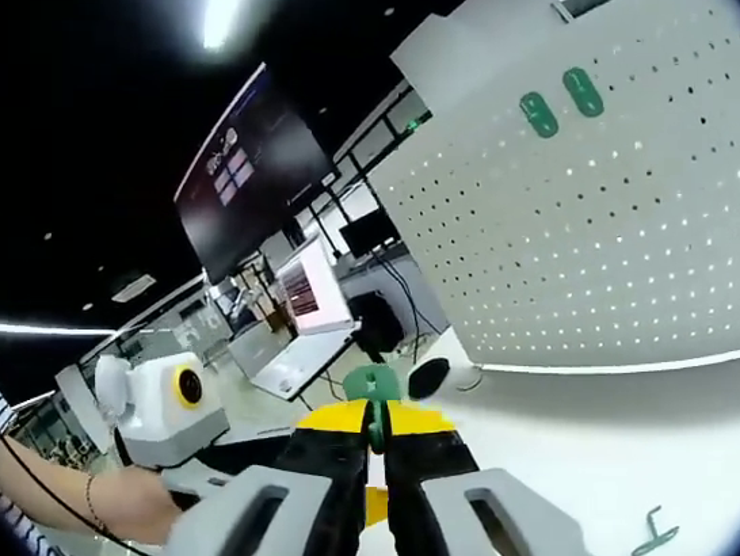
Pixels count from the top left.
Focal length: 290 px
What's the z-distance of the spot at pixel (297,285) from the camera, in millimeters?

847 millimeters.

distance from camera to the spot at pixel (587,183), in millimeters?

196 millimeters.

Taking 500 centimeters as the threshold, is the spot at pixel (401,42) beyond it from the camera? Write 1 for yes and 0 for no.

0

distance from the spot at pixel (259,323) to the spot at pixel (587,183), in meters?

4.404 meters.

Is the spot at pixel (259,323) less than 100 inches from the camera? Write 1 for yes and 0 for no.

0

